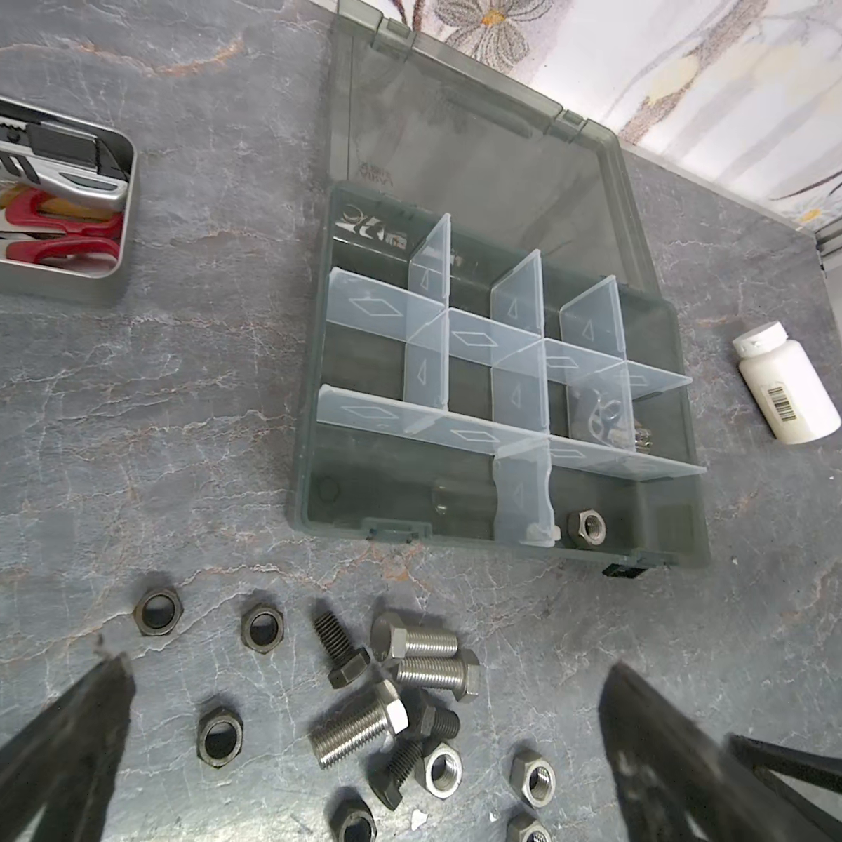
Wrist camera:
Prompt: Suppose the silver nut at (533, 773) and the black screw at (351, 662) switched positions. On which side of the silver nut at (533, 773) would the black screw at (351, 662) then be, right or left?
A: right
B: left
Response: A

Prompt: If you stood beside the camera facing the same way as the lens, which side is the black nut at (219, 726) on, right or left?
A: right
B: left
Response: B

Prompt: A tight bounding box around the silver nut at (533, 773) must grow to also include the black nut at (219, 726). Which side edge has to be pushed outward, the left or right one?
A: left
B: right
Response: A

